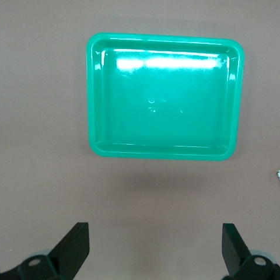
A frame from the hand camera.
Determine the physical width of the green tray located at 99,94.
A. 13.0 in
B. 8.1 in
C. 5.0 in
A
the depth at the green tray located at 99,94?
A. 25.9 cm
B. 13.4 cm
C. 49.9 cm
C
